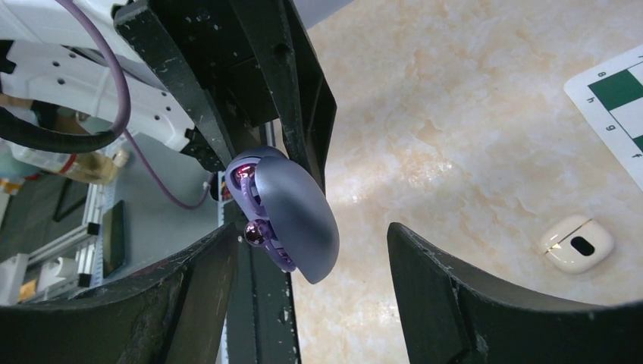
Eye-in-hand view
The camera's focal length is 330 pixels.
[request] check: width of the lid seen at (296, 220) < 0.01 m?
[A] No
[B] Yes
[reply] A
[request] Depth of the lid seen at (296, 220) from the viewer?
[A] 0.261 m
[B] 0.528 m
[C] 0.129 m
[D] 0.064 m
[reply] C
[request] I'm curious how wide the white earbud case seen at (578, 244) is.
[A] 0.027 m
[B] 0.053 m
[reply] B
